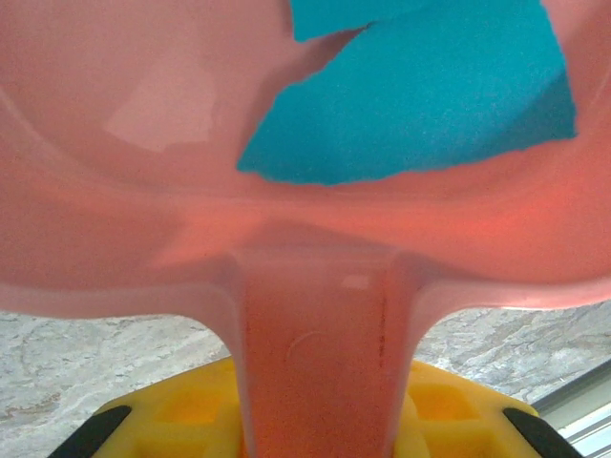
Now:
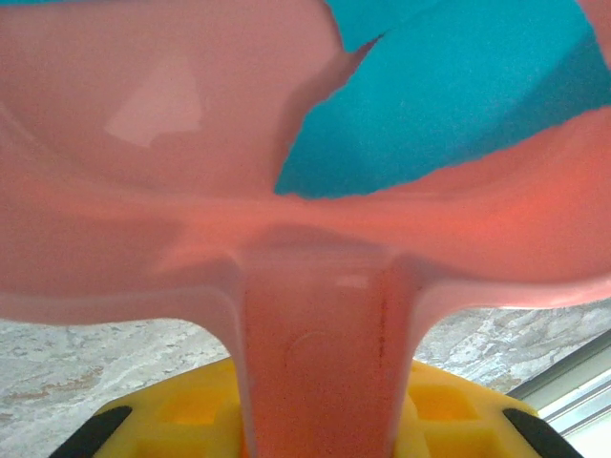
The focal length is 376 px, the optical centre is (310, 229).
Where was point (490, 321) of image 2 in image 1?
[445, 359]
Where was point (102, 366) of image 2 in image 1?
[59, 393]
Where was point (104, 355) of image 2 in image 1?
[59, 383]
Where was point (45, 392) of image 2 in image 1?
[10, 415]
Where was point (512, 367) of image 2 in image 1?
hidden
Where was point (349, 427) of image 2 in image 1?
moved
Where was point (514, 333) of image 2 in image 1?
[475, 372]
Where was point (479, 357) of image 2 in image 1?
hidden
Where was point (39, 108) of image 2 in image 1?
out of view
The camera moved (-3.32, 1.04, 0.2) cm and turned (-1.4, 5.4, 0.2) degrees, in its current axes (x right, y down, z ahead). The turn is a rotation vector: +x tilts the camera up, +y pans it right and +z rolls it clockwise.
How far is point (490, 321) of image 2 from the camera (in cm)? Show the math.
Match in image 1: (445, 359)
Lens distortion: small
Without the rotation = (445, 359) rotated by (1.4, -5.4, -0.2) degrees = (406, 345)
Parallax in x = 406 - 490 = -84 px
Pixels from centre = 406 - 310 = 96 px
Depth = (focal length · move right - pixels from centre · move ahead) / parallax = (376 · (-3.32) - 96 · 0.2) / (-84) = (-1248.32 - 19.2) / (-84) = -1267.52 / (-84) = 15.1 cm
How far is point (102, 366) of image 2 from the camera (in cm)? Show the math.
Match in image 1: (59, 393)
Lens distortion: small
Without the rotation = (59, 393) rotated by (1.4, -5.4, -0.2) degrees = (8, 394)
Parallax in x = 8 - 102 = -94 px
Pixels from centre = 8 - 310 = -302 px
Depth = (focal length · move right - pixels from centre · move ahead) / parallax = (376 · (-3.32) - (-302) · 0.2) / (-94) = (-1248.32 - (-60.4)) / (-94) = -1187.92 / (-94) = 12.6 cm
